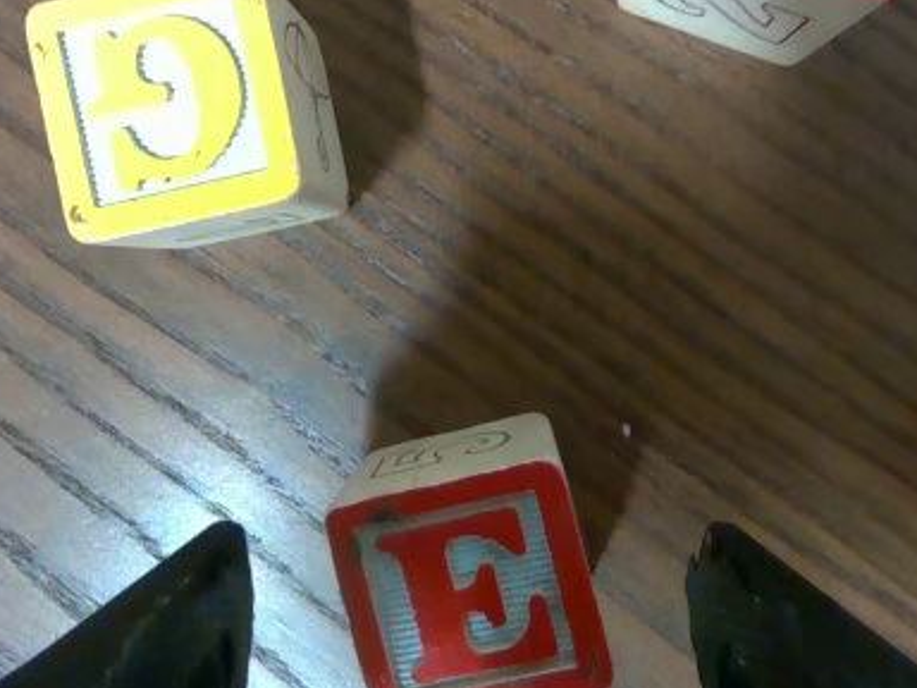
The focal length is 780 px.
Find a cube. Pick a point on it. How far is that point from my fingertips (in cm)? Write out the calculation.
Where the fingertips would meet: at (457, 569), depth ~ 9.5 cm
Cube: at (450, 521), depth ~ 9.3 cm
Ahead = object depth - fingertip depth = 9.3 - 9.5 = -0.2 cm
Right of the fingertips ~ -0.1 cm
Down from the fingertips ~ -0.6 cm
Straight-line distance = sqrt(ahead**2 + right**2 + down**2) = sqrt((-0.2)**2 + (-0.1)**2 + (-0.6)**2) = 0.6 cm
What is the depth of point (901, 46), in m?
0.117
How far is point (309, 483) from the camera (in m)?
0.125
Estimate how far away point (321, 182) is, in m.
0.103
